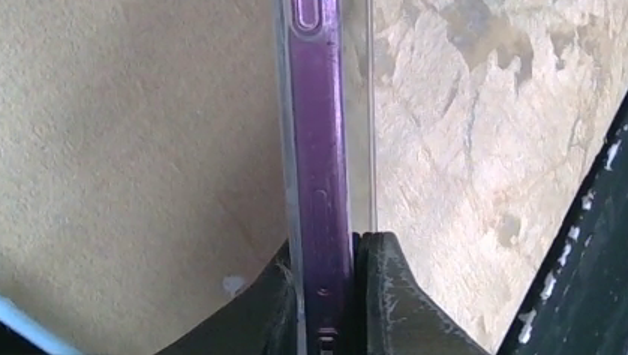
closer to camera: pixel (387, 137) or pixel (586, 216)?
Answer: Pixel (387, 137) is closer.
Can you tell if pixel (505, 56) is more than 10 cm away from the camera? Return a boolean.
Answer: True
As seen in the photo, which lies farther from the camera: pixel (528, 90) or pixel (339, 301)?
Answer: I'd go with pixel (528, 90).
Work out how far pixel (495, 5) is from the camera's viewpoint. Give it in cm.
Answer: Depth: 22.9 cm.
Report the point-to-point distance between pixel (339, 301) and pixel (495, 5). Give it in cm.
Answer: It comes to 15.8 cm.
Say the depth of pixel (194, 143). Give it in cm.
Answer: Maybe 16.7 cm.
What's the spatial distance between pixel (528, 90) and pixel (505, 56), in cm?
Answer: Roughly 1.7 cm in a straight line.
